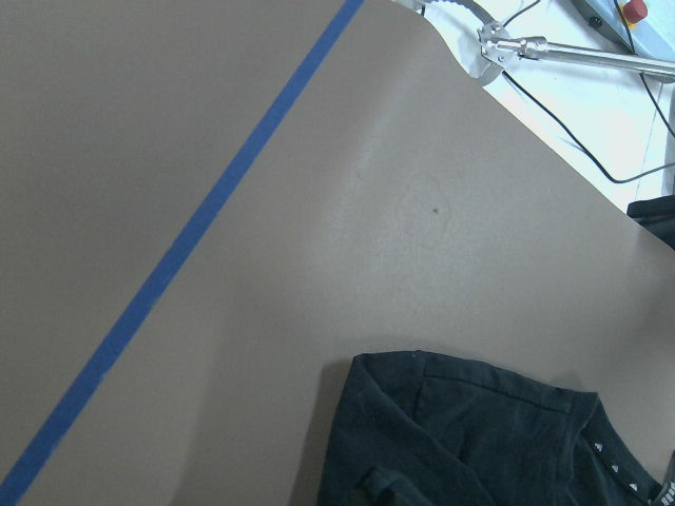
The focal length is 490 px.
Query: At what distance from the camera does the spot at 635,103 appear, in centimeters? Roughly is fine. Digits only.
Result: 65
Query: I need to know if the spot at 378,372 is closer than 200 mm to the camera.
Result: No
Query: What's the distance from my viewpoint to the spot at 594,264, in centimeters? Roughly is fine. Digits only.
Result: 38
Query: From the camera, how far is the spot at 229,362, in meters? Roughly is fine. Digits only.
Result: 0.25
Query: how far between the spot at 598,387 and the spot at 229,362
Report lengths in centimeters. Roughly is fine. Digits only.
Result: 27
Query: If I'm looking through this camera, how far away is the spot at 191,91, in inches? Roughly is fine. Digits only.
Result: 11
